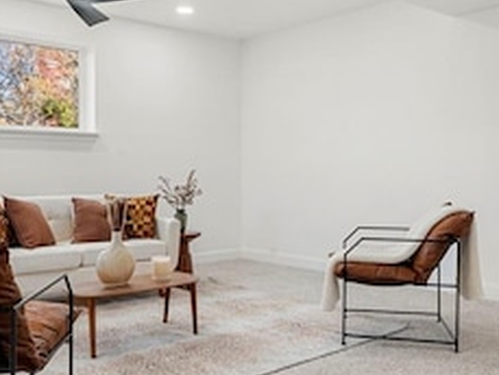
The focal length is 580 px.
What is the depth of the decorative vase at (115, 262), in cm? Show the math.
Edge pixels: (115, 231), (115, 286)
True size ≈ 32.7 cm
Apparent size = 286 - 231 = 55 px
Distance from the camera = focal length × true size / apparent size = 580 × 32.7 / 55 = 344.8 cm
